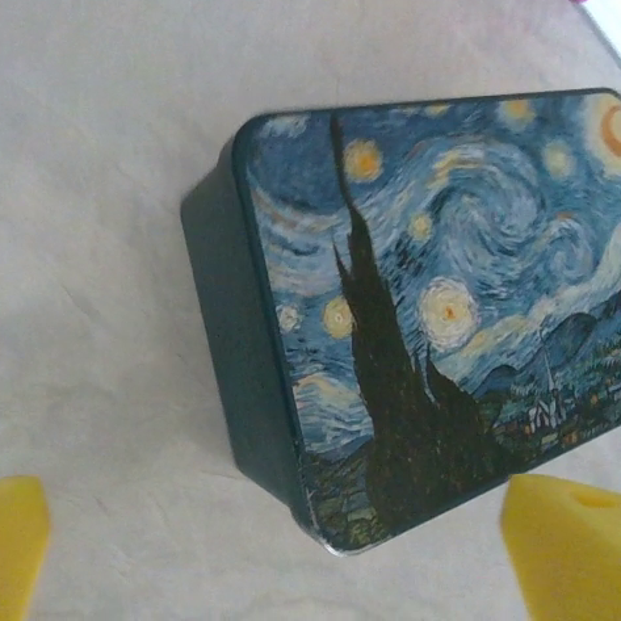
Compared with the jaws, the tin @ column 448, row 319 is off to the right.
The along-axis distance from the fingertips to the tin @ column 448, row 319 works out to 3 in.
